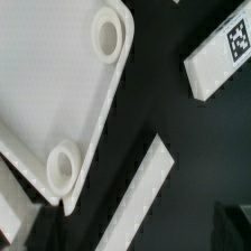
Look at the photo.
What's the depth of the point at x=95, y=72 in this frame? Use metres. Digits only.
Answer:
0.223
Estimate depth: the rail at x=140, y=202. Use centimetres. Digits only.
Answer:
20.9
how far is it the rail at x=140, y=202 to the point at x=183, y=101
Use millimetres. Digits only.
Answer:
92
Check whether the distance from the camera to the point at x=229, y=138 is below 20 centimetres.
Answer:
No.
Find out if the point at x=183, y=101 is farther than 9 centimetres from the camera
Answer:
Yes.
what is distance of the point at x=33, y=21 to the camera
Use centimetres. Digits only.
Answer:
21.7
